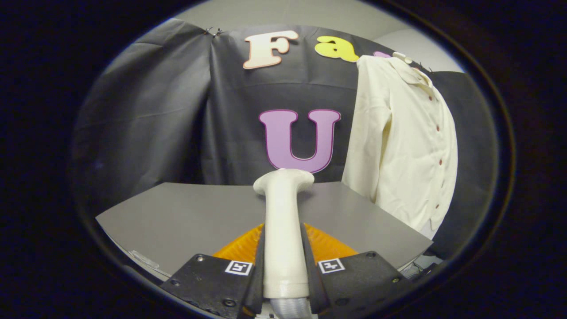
Distance of the cream long-sleeved button-front shirt @ (403, 142) from the lens? Use centimeters. No need to be exact.

That's 20 cm.

If I'm looking through this camera, how far away is the grey tabletop @ (177, 212)? Use centimeters. No need to be exact.

The depth is 17 cm.

Taking depth into account, what's the distance between the point at (163, 147) and the cream long-sleeved button-front shirt @ (403, 142)? Use centimeters. No need to be exact.

roughly 60 cm

Say which is nearer to the lens: the point at (404, 166) or the point at (295, 83).

It's the point at (404, 166).

Is the point at (175, 101) located more distant from the camera compared to the point at (229, 80)? (yes/no)

No.

How far off is the point at (229, 179) from the grey tabletop @ (177, 212)? Use centimeters. No need to be exact.

About 41 cm.

